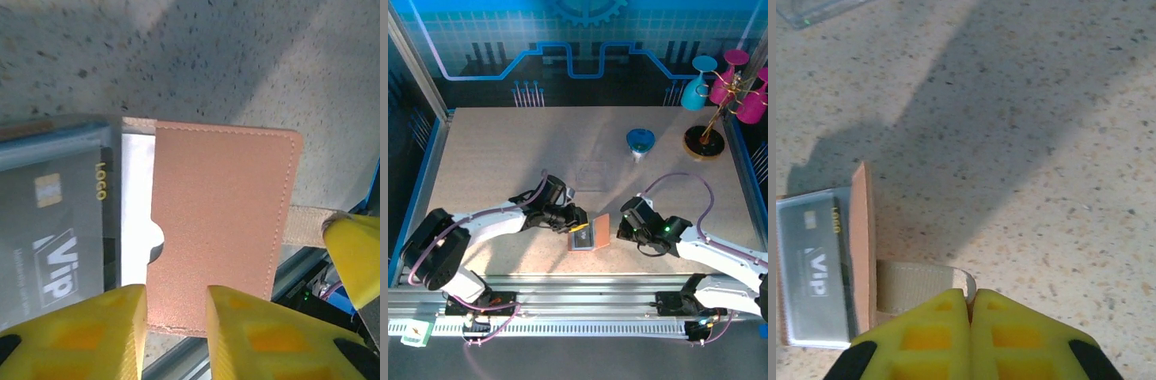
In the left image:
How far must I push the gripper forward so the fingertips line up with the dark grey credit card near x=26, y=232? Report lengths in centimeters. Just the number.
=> 2.3
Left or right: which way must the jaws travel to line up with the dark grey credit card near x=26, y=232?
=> left
